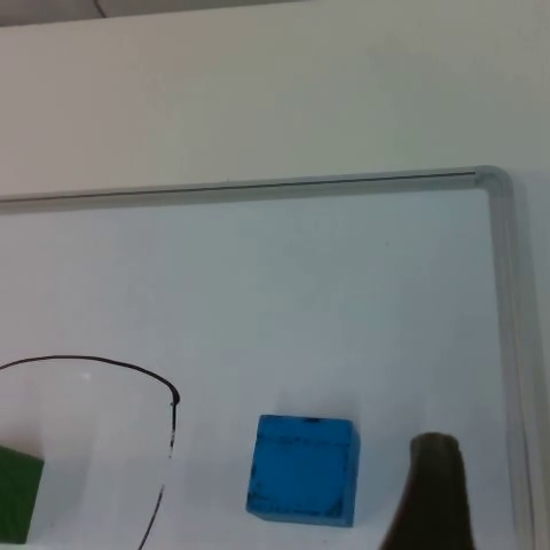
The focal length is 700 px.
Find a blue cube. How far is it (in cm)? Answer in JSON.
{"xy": [306, 457], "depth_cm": 36.1}
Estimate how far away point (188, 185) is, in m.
0.51
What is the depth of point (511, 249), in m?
0.46
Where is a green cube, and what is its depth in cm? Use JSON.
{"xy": [21, 469], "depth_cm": 40.7}
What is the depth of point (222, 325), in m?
0.46
